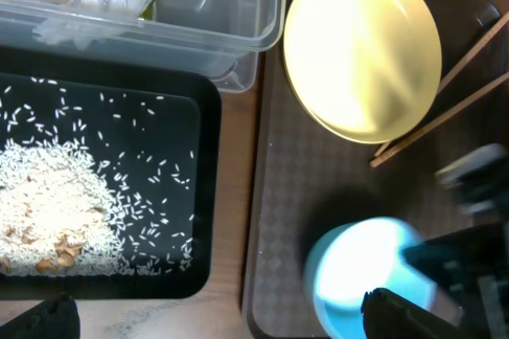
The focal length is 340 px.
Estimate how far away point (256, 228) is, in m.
0.333
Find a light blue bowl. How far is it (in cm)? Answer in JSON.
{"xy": [355, 265], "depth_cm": 33.5}
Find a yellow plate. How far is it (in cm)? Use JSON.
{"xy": [363, 43], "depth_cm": 36.2}
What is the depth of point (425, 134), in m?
0.384
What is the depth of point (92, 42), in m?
0.253
